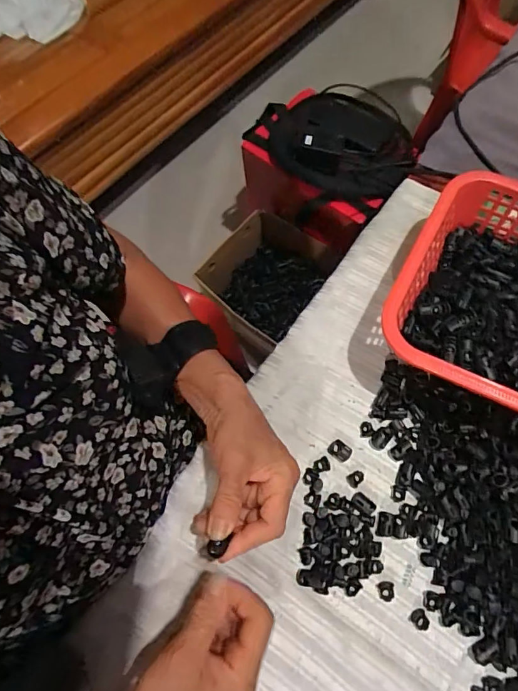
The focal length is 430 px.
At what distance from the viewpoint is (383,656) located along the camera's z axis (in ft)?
1.113

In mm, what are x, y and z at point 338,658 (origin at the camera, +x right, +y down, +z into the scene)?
(64, 245, 340)

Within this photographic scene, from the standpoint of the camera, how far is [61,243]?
29.3cm

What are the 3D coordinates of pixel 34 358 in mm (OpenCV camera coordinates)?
(-125, 6, 251)

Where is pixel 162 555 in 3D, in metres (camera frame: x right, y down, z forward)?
(-0.079, 0.175, 0.372)

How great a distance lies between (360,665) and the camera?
0.337 m

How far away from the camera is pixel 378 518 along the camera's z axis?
377mm

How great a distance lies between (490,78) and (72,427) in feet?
2.115

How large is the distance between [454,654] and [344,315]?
30.5 centimetres

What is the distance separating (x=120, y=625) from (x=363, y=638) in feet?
0.643

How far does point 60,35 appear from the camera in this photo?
2.919ft

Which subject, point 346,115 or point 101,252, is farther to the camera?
point 346,115

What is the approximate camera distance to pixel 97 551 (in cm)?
33.7

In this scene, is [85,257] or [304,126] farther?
[304,126]

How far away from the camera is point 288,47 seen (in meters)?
1.056

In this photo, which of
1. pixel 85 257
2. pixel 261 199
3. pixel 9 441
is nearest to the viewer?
pixel 9 441

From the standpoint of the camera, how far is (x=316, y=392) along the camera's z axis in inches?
16.52

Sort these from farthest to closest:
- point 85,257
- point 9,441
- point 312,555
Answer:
1. point 312,555
2. point 85,257
3. point 9,441

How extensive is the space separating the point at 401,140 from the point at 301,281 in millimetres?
328

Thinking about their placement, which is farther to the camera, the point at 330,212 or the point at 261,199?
the point at 261,199

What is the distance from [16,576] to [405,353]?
0.990ft

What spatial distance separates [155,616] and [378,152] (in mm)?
751

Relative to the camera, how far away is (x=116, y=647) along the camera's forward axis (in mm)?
355
